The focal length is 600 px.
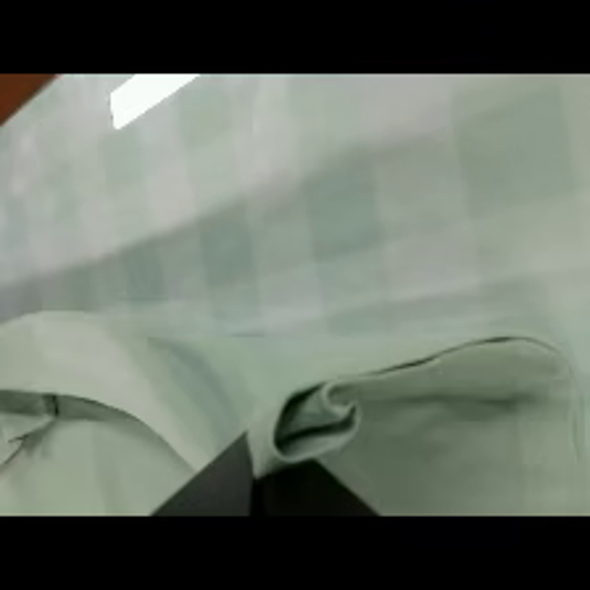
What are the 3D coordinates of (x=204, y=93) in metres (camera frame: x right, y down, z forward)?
(-0.028, -0.127, 0.327)

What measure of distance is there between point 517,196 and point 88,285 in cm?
29.8

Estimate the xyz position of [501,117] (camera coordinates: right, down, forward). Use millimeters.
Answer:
(91, -78, 224)

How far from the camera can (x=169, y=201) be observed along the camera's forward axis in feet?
1.171

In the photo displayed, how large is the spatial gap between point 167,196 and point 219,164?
4.8cm

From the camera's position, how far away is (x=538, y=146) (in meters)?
0.217

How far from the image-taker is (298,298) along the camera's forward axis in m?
0.299

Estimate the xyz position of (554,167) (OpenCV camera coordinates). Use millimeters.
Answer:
(105, -57, 214)

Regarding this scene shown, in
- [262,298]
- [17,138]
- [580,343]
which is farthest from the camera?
[17,138]

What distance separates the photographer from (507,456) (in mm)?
231

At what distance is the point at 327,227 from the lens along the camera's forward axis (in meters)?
0.283

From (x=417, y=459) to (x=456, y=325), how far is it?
2.23 inches

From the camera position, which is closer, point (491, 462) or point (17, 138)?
point (491, 462)

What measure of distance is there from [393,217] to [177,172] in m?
0.145

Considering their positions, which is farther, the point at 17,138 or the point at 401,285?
the point at 17,138

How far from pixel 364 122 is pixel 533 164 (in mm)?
76

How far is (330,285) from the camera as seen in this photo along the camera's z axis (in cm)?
28.6

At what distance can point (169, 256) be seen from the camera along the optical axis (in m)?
0.363

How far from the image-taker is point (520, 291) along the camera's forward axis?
0.227 m

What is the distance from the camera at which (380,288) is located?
267 mm

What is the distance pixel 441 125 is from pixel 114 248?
0.767 feet

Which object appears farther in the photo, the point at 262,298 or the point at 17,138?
the point at 17,138

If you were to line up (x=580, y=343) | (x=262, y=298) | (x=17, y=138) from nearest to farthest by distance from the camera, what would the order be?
(x=580, y=343)
(x=262, y=298)
(x=17, y=138)
